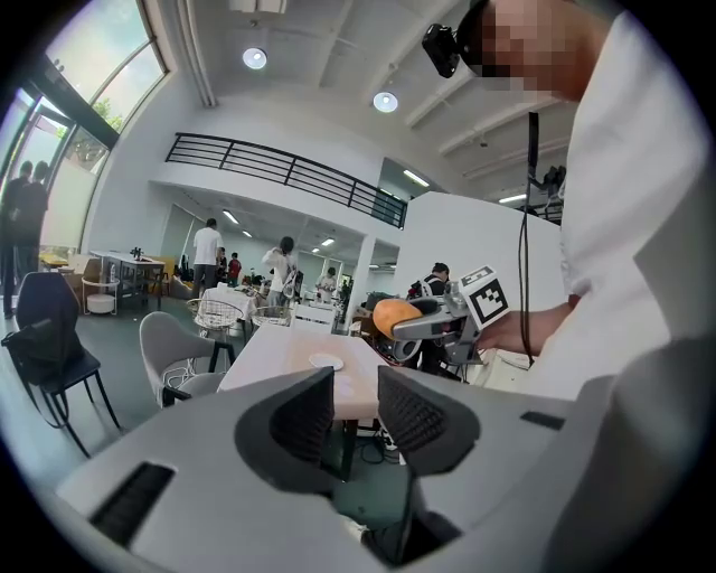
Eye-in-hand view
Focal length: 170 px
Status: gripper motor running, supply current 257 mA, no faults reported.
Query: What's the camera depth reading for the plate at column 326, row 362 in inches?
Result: About 27.9 inches.
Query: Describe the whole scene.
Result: A bright, high-ceilinged room with tall windows on the left has several people standing around tables and chairs. In front, gripper jaws point toward a table with a small white dish on it. On the right, a person in a white top with a head-mounted device is beside another gripper holding a rounded orange item.
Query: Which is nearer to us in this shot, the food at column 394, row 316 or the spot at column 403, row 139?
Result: The food at column 394, row 316.
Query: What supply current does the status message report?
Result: The reported supply current is 257 mA.
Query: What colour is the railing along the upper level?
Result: Black
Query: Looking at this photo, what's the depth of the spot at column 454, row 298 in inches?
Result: About 9.9 inches.
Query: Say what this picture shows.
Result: It shows a wide-angle view from a gripper facing a table in a busy indoor workspace, with a person in white on the right near a second gripper holding a rounded orange item.
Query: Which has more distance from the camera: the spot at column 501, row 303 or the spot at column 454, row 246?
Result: The spot at column 454, row 246.
